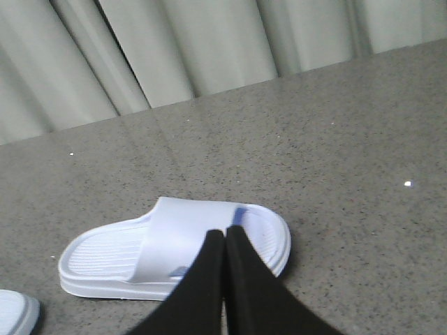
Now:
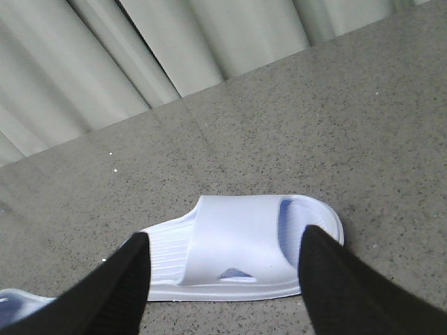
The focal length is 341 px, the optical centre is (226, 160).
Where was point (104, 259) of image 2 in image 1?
[53, 256]
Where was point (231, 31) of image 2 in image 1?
[207, 52]
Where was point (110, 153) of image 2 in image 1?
[71, 154]
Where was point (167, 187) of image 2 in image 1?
[127, 190]
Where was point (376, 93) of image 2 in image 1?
[332, 124]
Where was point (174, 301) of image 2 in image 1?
[122, 299]
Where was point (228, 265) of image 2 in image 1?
[178, 263]
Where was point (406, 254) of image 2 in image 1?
[344, 264]
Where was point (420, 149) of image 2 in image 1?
[364, 174]
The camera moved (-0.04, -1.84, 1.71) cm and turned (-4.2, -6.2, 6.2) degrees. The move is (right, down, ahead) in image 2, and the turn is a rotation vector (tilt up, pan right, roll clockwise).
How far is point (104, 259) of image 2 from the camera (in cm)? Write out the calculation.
Same point in image 1: (53, 256)
Lens distortion: small
Corrected for the turn = (53, 256) rotated by (4.2, 6.2, -6.2) degrees = (109, 241)
Parallax in y = 241 - 259 = -18 px
Pixels from centre = 241 - 160 = 81 px
Depth = (focal length * move down - pixels from centre * move ahead) / parallax = (341 * (-1.84) - 81 * 1.71) / (-18) = (-627.44 - 138.51) / (-18) = -765.95 / (-18) = 42.6 cm
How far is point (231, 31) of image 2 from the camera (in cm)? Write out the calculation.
Same point in image 1: (207, 52)
Lens distortion: small
Corrected for the turn = (207, 52) rotated by (4.2, 6.2, -6.2) degrees = (231, 25)
Parallax in y = 25 - 31 = -6 px, too small to triangulate
Depth by eye ≈ 61.2 cm
